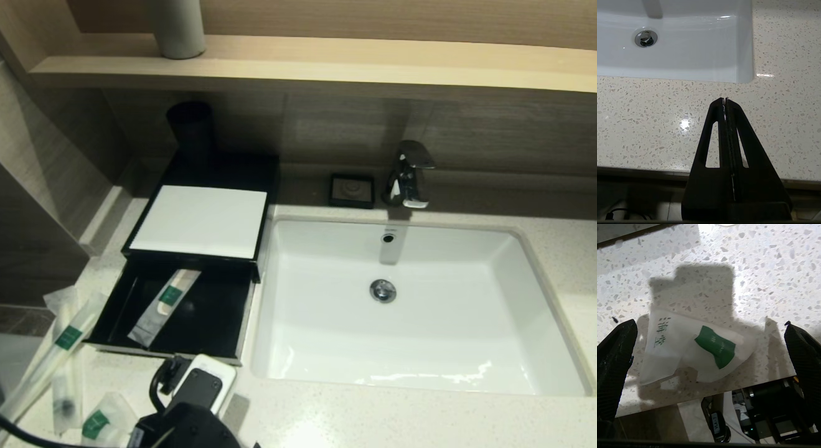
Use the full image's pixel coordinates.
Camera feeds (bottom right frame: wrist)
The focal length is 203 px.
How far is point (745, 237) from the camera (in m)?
0.152
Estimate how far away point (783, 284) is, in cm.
15.6
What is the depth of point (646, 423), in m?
1.040
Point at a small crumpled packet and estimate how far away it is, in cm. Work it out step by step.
Pixel: (694, 348)
Endpoints: (645, 345), (743, 362)
Span in pixels = sqrt((743 - 645)^2 + (362 - 345)^2) = 99 px
Actual span: about 6.7 cm
Distance from the camera = focal length * actual span / span in pixels = 203 * 6.7 / 99 = 13.7 cm
